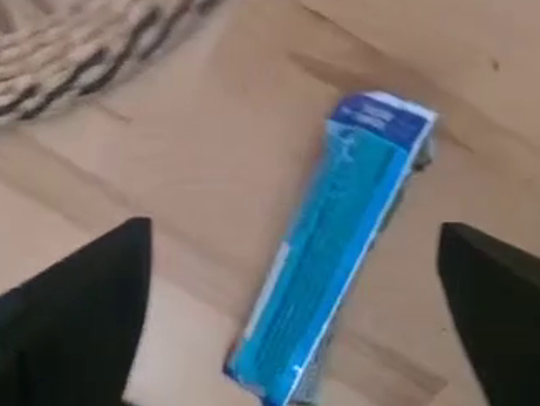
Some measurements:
Q: Sideways move to line up with the single bright blue granola bar near x=332, y=249, please. In mm, please. Roughly is fine. Digits only. Positive means right.
A: 16
Q: How far does the hand have to reach forward to get level with the single bright blue granola bar near x=332, y=249? In mm, please. Roughly is fine. Digits only.
A: 52
Q: up/down in my cam frame to face the single bright blue granola bar near x=332, y=249
A: down
